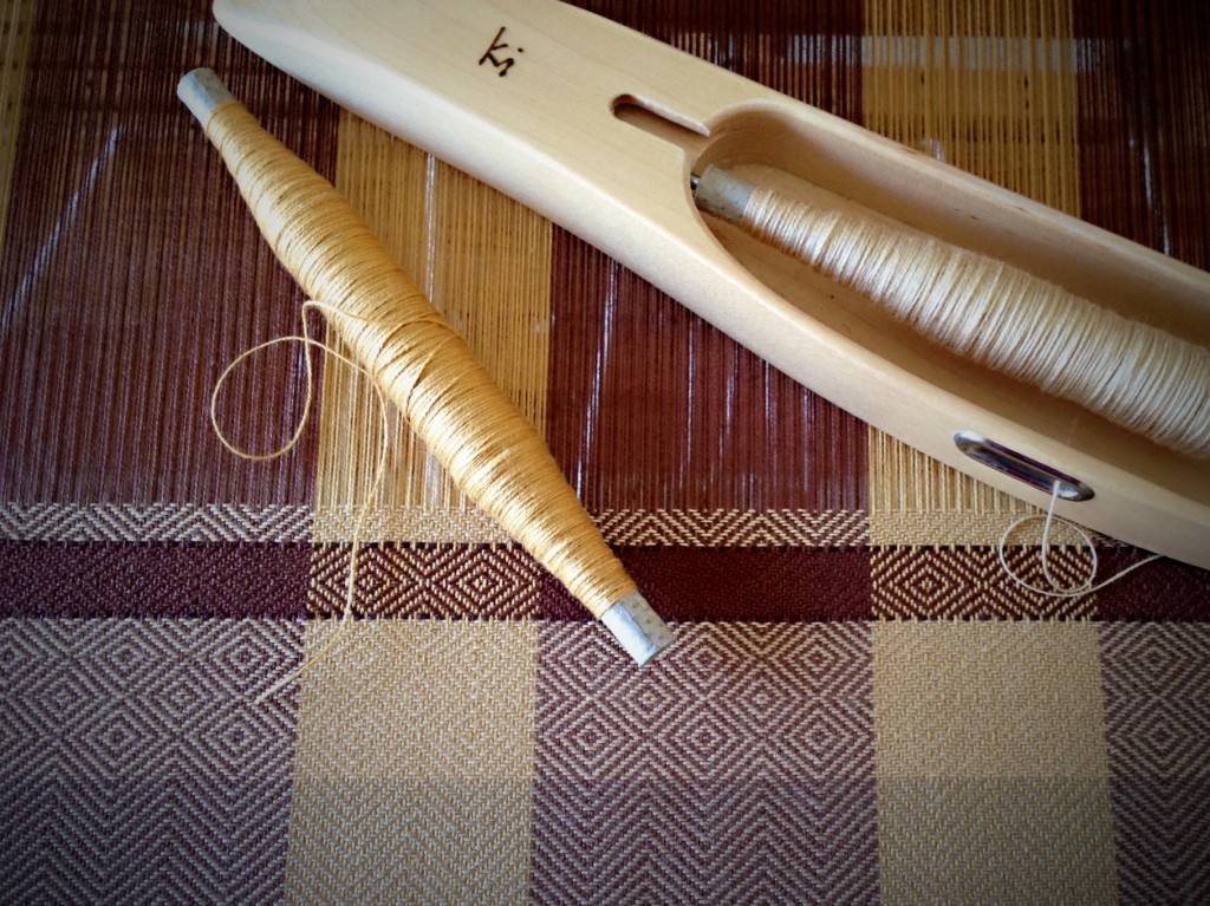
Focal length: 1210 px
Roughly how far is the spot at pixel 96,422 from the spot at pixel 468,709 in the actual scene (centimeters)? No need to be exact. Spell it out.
Nine centimetres.
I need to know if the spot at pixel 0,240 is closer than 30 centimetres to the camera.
Yes.
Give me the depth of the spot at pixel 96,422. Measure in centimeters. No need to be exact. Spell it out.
Twenty-two centimetres.
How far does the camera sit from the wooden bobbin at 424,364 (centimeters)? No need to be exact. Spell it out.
Twenty-one centimetres.
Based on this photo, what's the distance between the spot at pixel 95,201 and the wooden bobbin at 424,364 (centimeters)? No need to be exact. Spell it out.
Eight centimetres.
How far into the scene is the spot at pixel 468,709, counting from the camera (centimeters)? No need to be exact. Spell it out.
Twenty-one centimetres.
